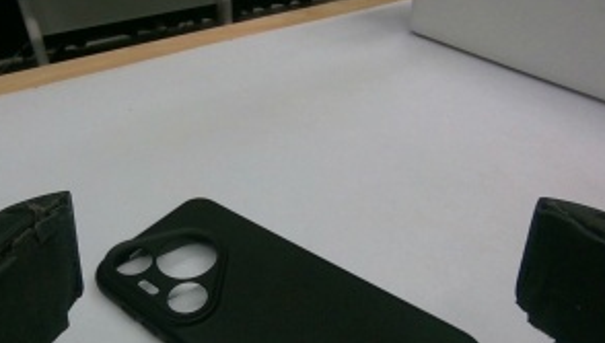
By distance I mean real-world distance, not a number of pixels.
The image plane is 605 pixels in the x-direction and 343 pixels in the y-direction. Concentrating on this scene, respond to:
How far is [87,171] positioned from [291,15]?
402 millimetres

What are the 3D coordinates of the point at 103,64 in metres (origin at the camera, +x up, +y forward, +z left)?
(0.113, 0.455, 0.209)

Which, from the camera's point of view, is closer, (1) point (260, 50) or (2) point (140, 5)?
(1) point (260, 50)

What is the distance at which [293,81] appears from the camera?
1.306 ft

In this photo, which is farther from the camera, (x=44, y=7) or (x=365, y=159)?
(x=44, y=7)

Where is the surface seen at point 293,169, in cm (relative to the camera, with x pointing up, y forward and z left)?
(0.1, 29.0, 0.7)

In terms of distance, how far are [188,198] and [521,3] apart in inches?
13.08

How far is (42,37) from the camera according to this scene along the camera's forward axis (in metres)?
1.479

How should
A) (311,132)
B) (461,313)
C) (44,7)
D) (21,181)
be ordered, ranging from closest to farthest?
1. (461,313)
2. (21,181)
3. (311,132)
4. (44,7)

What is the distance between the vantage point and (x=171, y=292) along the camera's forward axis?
0.641 feet

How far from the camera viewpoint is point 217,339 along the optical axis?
17.4 cm

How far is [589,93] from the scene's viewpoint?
39.3 centimetres

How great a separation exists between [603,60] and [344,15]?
0.898ft

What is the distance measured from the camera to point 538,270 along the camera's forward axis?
0.288 ft

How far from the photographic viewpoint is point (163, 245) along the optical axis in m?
0.215

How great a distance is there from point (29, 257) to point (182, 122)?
0.270 metres

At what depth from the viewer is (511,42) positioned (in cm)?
42.4

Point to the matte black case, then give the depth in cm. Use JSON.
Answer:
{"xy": [285, 323], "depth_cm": 18.3}
